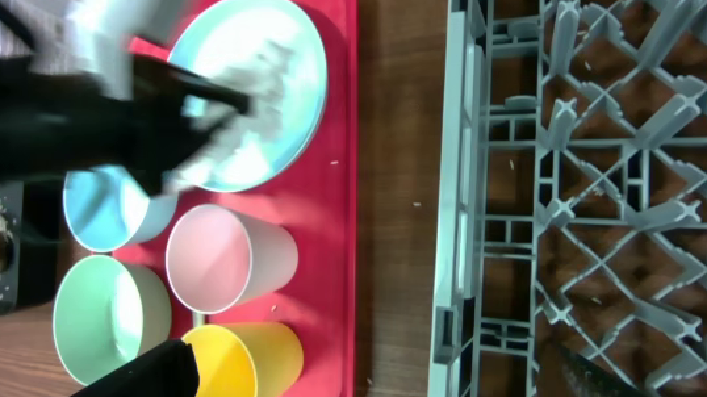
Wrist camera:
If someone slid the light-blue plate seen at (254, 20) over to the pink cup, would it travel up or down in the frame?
down

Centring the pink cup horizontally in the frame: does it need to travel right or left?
right

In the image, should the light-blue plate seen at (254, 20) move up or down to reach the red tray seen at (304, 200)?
down

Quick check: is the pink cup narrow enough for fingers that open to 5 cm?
no

